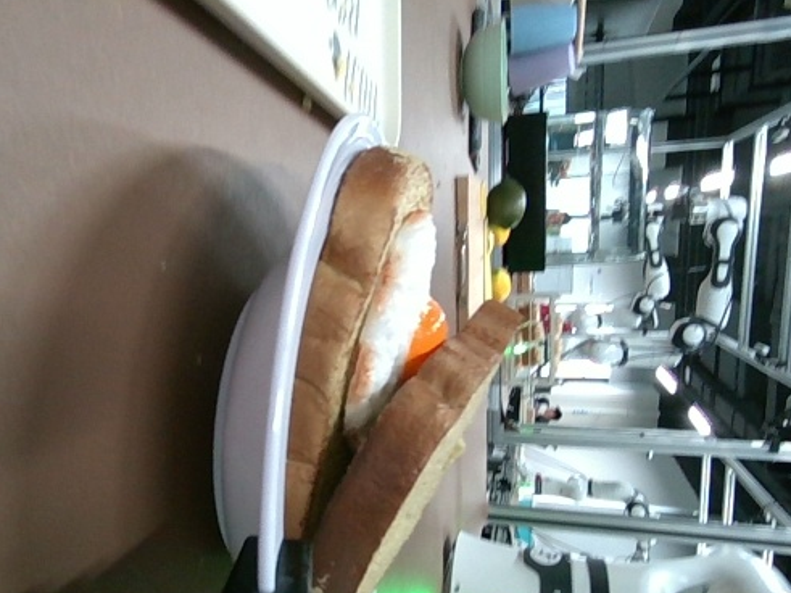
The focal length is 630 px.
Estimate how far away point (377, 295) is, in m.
0.19
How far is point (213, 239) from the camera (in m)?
0.21
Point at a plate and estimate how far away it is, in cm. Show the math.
Position in the image: (255, 392)
Endpoints: (230, 552), (333, 129)
Apparent size = √((333 - 230)² + (552 - 129)²) = 435 px
True size ≈ 12.0 cm
Depth = focal length × true size / apparent size = 630 × 12.0 / 435 = 17.4 cm
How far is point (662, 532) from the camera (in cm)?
130.8
